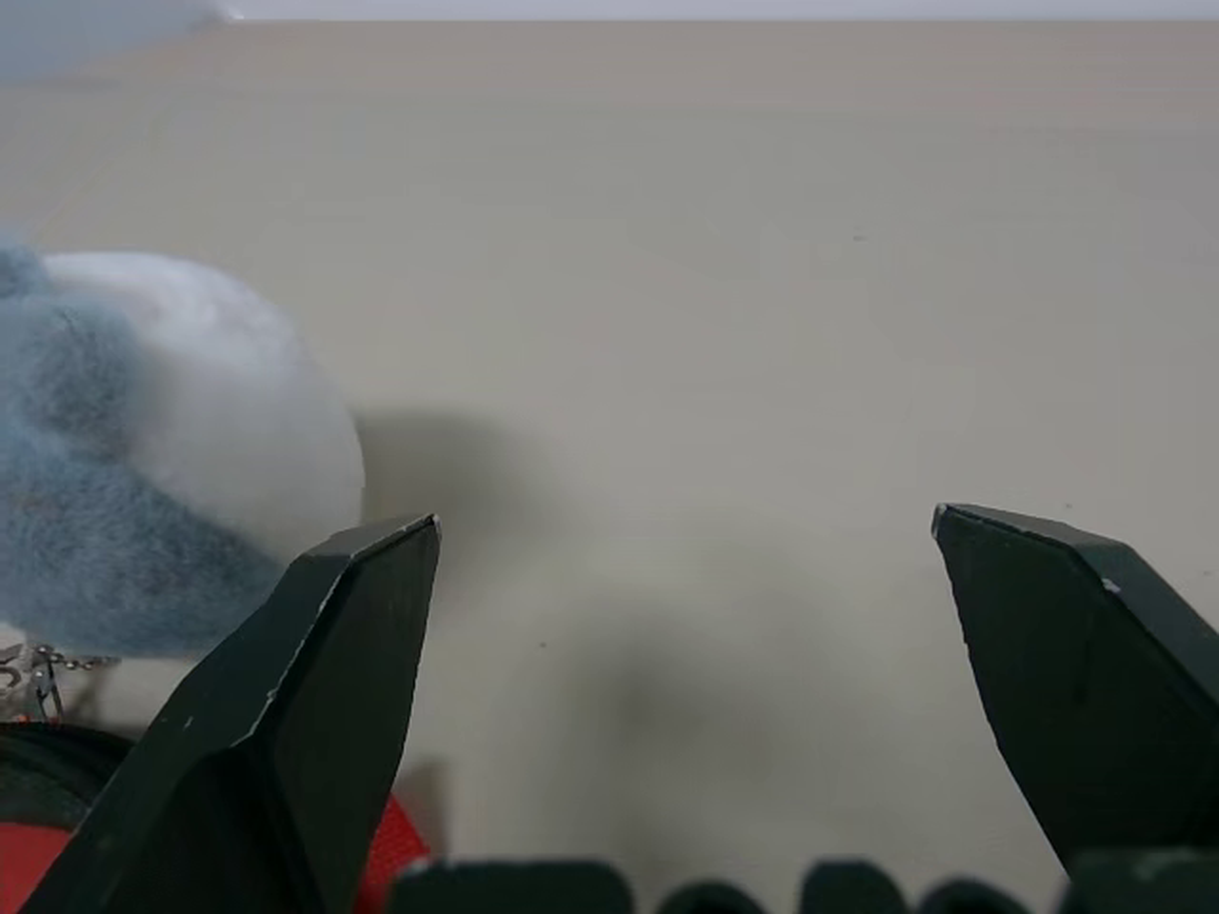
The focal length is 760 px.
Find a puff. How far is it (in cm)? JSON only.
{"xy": [155, 478], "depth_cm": 11.0}
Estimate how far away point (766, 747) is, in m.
0.125
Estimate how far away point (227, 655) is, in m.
0.064
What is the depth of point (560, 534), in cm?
16.8
